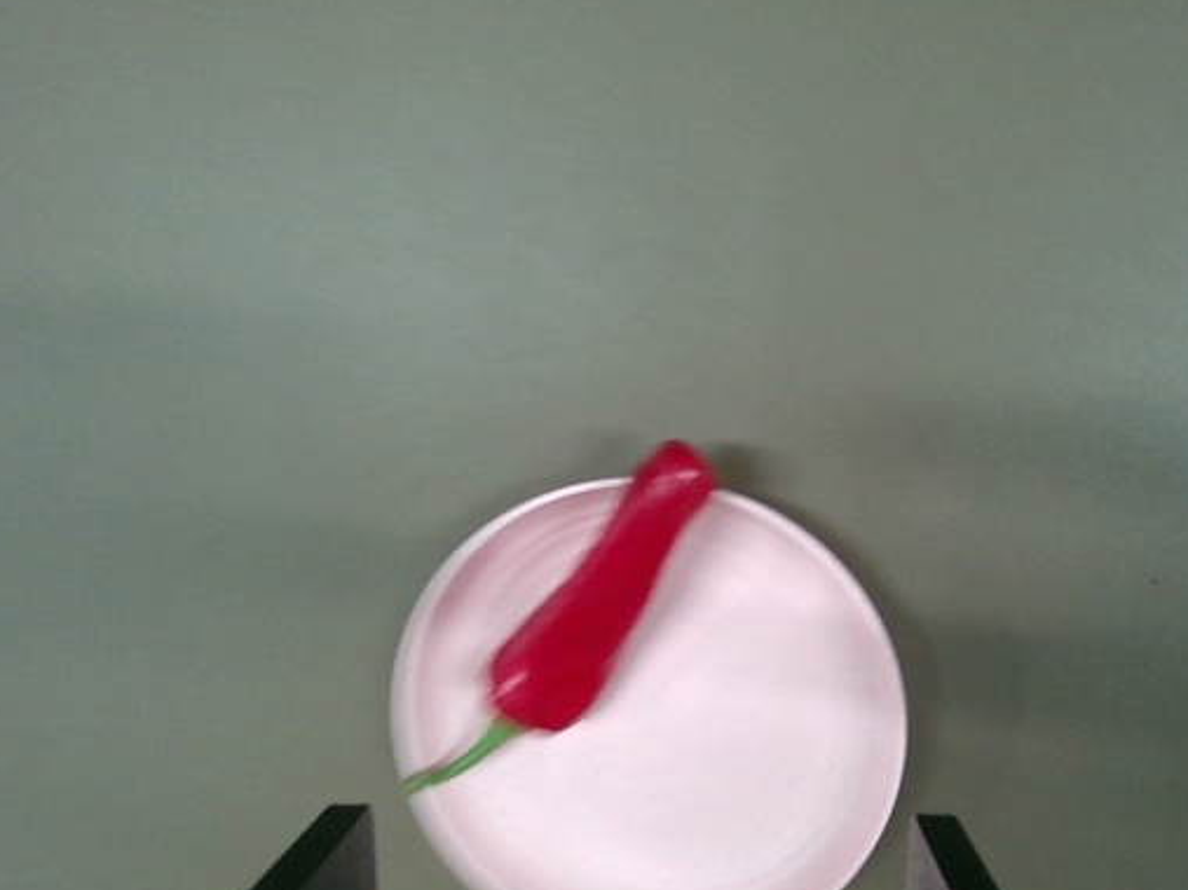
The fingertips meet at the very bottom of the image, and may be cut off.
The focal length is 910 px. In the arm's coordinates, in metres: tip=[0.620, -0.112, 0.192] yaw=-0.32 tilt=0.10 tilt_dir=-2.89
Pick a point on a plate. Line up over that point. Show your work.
Plate: pixel (739, 816)
Spot straight below the gripper: (718, 610)
Offset right in the picture ≈ 0.007 m
Offset up in the picture ≈ -0.087 m
Picture right, in the arm's axes = (cos(yaw), sin(yaw)) = (cos(-0.32), sin(-0.32)) = (0.949, -0.315)
Picture up, in the arm's axes = (-sin(yaw), cos(yaw)) = (0.315, 0.949)
Move = offset right * picture right + offset up * picture up = 0.007 * (0.949, -0.315) + (-0.087) * (0.315, 0.949) = (-0.021, -0.085) m
Goal = tip + move = (0.620, -0.112) + (-0.021, -0.085) = (0.599, -0.197) m
Distance to move = sqrt((-0.021)^2 + (-0.085)^2) = 0.088 m
Lined up before the move (within 0.02 m)? 0.088 >= 0.02, so no
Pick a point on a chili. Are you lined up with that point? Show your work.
Chili: pixel (603, 596)
Spot straight below the gripper: (718, 610)
Offset right in the picture ≈ -0.038 m
Offset up in the picture ≈ 0.013 m
Picture right, in the arm's axes = (cos(yaw), sin(yaw)) = (cos(-0.32), sin(-0.32)) = (0.949, -0.315)
Picture up, in the arm's axes = (-sin(yaw), cos(yaw)) = (0.315, 0.949)
Move = offset right * picture right + offset up * picture up = -0.038 * (0.949, -0.315) + 0.013 * (0.315, 0.949) = (-0.032, 0.024) m
Goal = tip + move = (0.620, -0.112) + (-0.032, 0.024) = (0.588, -0.088) m
Distance to move = sqrt((-0.032)^2 + 0.024^2) = 0.040 m
Lined up (within 0.02 m)? 0.040 >= 0.02, so no
